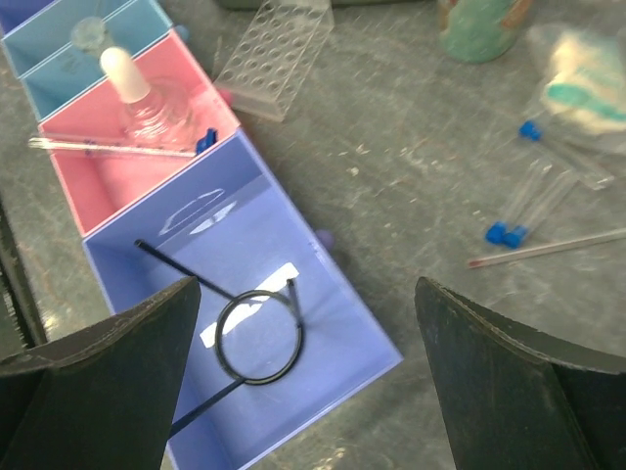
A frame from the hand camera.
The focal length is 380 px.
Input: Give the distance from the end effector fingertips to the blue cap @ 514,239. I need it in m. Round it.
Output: 0.23 meters
